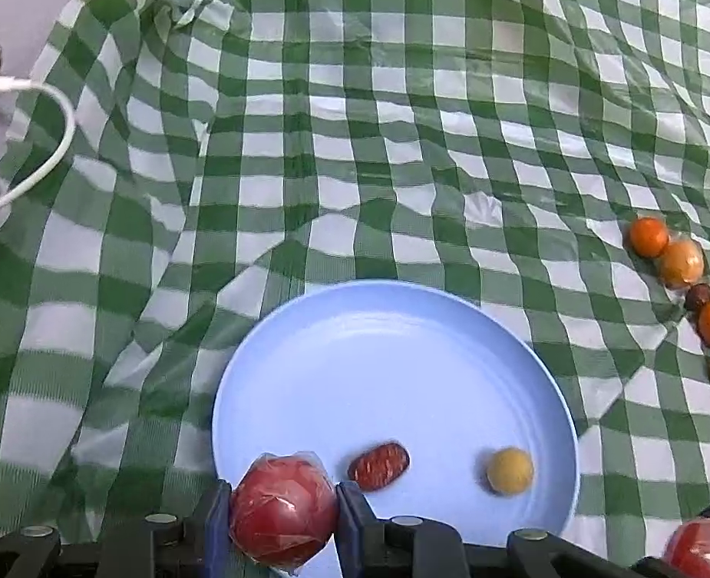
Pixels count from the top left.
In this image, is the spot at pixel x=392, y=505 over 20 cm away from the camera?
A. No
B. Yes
B.
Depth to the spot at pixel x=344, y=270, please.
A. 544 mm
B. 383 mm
B.
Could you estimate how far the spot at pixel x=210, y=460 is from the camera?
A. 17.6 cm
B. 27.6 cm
B.
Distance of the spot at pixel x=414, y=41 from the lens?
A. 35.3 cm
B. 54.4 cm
B.
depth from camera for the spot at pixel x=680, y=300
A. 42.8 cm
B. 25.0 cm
A.
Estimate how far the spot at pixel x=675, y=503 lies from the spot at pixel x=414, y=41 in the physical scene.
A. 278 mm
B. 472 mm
B.
